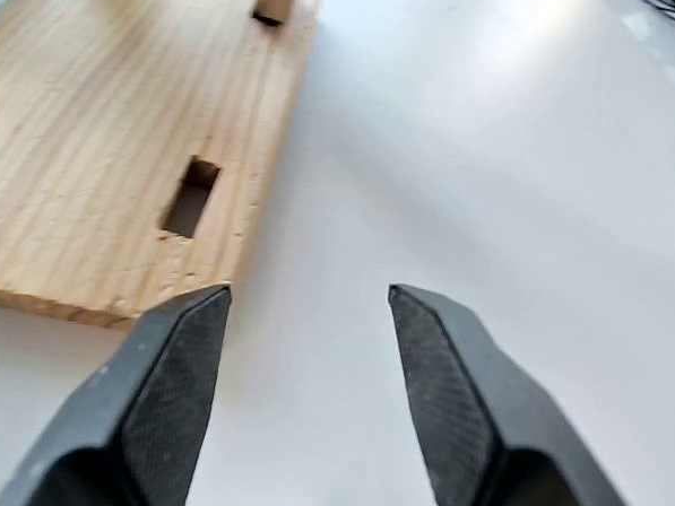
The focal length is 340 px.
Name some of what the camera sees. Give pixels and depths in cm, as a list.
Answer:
- board (104, 153): 13.0 cm

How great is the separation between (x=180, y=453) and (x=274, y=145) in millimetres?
129

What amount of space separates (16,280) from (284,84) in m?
0.14

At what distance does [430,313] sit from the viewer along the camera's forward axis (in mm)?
73

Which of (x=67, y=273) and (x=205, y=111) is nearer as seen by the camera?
(x=67, y=273)

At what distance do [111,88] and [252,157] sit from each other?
6.5 centimetres

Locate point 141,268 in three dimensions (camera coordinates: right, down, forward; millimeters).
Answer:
(-66, 5, 114)

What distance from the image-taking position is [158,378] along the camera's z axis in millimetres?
58

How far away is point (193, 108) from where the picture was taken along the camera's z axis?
15.3cm

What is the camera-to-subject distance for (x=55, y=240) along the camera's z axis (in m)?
0.11

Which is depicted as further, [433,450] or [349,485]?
[349,485]

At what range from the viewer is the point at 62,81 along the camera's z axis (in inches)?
5.49

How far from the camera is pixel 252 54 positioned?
182 mm

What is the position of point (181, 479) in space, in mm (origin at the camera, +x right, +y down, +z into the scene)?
(-31, 45, 64)

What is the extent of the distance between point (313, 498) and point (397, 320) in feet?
0.21

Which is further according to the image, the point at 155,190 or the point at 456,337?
the point at 155,190

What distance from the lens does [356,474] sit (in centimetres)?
10.9

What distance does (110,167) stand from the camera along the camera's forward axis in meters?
0.13
